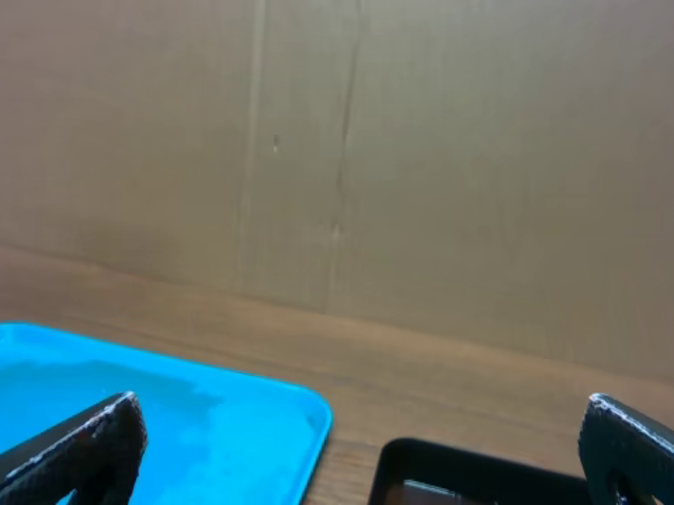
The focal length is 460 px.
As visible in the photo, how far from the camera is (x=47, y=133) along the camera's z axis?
751 mm

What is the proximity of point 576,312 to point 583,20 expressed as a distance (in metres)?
0.359

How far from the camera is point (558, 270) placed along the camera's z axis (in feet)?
1.902

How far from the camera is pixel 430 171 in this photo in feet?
1.961

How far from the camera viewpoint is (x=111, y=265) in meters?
0.773

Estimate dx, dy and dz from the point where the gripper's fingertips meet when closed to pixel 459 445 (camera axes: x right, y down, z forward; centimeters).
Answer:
(11.1, 14.7, 32.6)

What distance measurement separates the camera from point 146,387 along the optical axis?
1.522 feet

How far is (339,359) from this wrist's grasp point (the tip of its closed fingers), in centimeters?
46.7

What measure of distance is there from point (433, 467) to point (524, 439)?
0.439ft

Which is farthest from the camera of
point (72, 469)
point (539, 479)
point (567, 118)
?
point (567, 118)

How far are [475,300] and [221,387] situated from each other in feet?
1.144

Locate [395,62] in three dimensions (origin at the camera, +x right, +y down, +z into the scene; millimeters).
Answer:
(76, -245, 581)

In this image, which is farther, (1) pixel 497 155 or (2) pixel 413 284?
(2) pixel 413 284

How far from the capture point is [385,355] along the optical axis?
573 mm

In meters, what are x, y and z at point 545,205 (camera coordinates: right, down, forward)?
(0.267, -0.060, 0.567)

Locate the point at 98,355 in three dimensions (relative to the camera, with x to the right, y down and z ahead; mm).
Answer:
(-257, 112, 504)

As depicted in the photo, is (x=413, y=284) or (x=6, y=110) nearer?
(x=413, y=284)

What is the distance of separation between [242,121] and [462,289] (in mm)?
391

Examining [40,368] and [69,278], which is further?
[69,278]

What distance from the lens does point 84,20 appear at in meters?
0.689

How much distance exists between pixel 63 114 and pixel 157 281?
0.302 m

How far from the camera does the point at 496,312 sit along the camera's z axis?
61.3cm

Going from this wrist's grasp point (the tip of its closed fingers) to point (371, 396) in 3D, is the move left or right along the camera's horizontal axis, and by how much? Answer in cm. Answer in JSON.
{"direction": "right", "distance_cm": 3.3}

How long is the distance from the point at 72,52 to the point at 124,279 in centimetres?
35.5

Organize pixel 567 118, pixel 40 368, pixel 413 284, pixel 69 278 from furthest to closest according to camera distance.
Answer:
1. pixel 69 278
2. pixel 413 284
3. pixel 567 118
4. pixel 40 368

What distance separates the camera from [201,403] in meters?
0.447

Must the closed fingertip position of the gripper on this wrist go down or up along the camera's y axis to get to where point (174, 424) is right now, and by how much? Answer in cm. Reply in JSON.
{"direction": "down", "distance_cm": 12.0}
